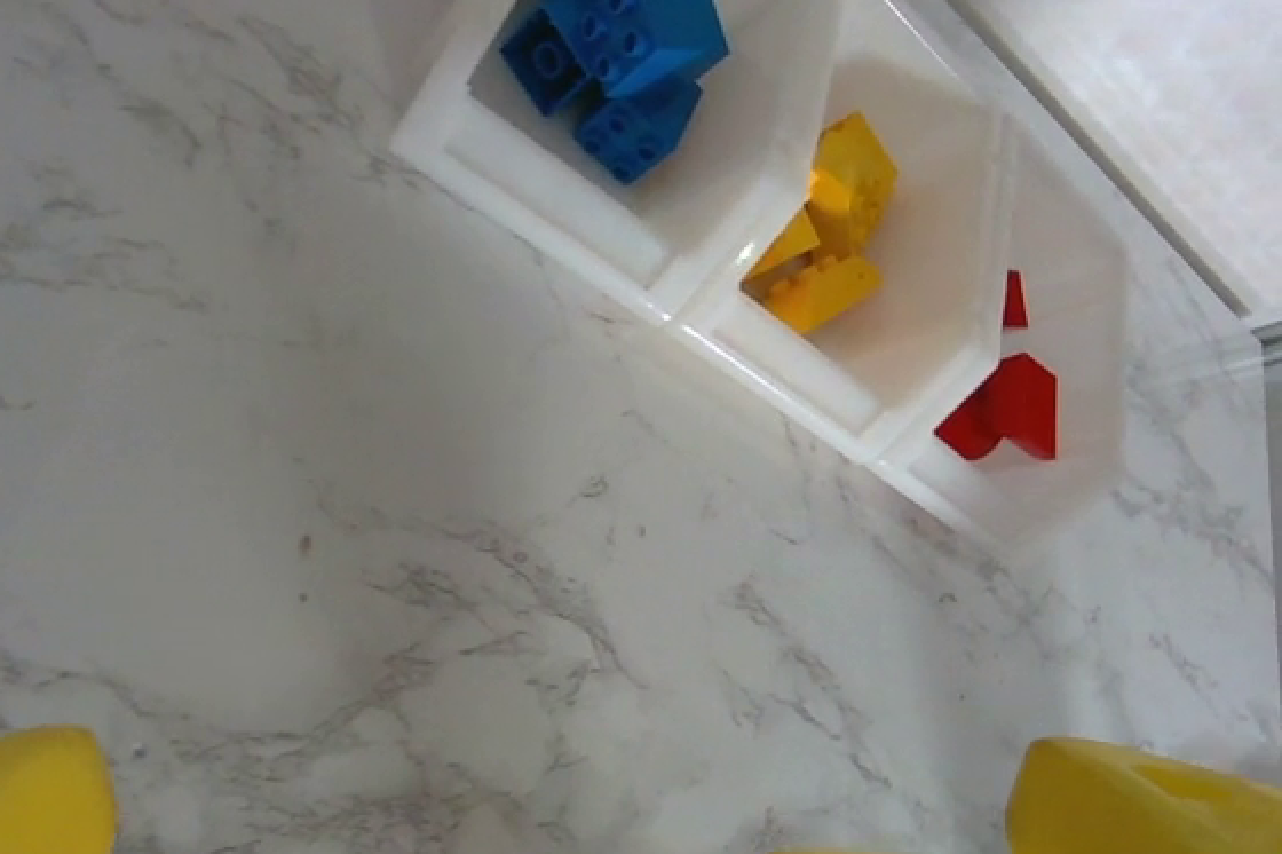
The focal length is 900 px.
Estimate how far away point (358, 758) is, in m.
0.277
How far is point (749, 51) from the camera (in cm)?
36.1
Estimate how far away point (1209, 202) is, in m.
0.704
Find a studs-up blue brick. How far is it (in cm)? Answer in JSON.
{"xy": [628, 136], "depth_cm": 35.6}
